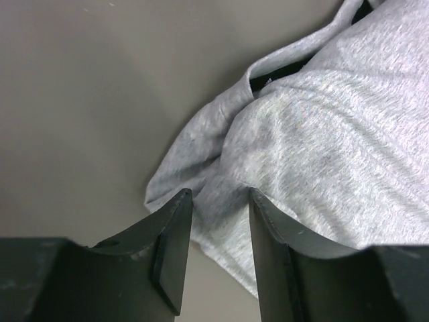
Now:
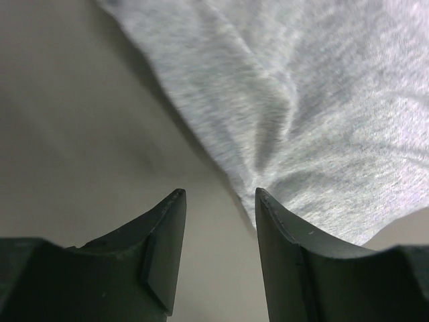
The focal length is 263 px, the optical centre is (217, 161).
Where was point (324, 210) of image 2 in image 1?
hidden
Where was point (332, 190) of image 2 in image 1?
hidden
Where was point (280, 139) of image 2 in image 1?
hidden
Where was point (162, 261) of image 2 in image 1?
on the gripper
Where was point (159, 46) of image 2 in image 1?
hidden
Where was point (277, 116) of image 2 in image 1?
hidden
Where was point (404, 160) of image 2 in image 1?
hidden
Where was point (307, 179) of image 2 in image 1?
hidden
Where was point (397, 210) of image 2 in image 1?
hidden
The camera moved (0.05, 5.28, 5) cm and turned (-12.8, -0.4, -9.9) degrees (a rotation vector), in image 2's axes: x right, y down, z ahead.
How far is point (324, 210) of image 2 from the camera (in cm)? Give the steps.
Match in image 1: hidden, so can't triangulate
Depth by eye ≈ 18.1 cm
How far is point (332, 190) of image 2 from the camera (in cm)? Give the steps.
Match in image 1: hidden, so can't triangulate
Depth by eye ≈ 17.5 cm
